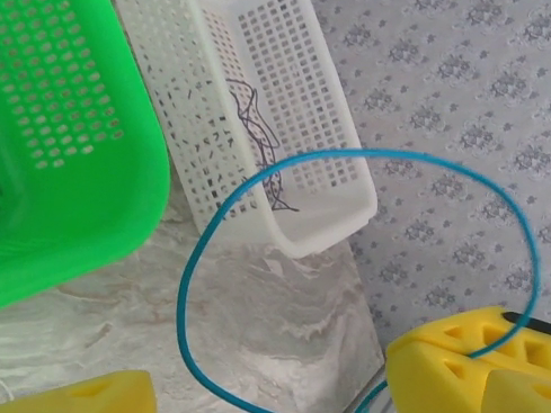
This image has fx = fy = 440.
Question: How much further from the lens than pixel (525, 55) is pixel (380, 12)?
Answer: The range offset of pixel (380, 12) beyond pixel (525, 55) is 4.3 in.

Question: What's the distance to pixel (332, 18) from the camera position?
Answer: The distance between the lens and pixel (332, 18) is 30.4 in.

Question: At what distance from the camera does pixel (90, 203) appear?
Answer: Pixel (90, 203) lies at roughly 10.7 in from the camera.

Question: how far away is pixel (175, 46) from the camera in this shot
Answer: The picture puts pixel (175, 46) at a depth of 14.7 in.

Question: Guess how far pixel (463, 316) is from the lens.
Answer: In camera coordinates, pixel (463, 316) has a depth of 5.2 in.

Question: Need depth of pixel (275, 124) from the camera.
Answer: Pixel (275, 124) has a depth from the camera of 22.8 in.

